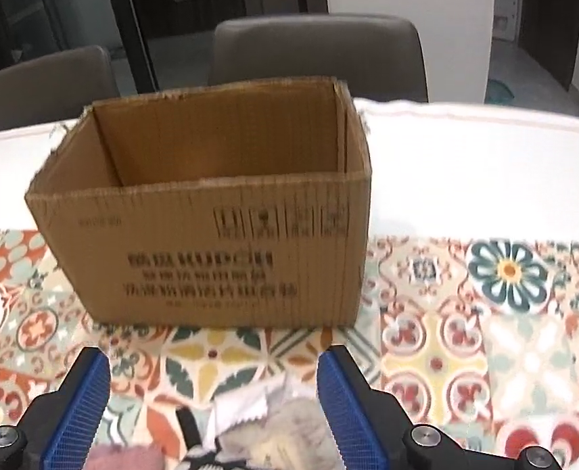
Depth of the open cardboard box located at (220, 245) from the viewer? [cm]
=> 26.6 centimeters
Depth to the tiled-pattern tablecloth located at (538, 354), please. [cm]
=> 30.3 centimeters
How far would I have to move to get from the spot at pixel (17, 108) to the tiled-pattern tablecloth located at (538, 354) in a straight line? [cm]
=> 93.3 centimeters
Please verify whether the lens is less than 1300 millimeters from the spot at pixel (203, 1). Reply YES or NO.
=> NO
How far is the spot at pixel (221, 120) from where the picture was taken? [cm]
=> 35.9 centimeters
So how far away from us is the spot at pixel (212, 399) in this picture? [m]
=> 0.297 meters
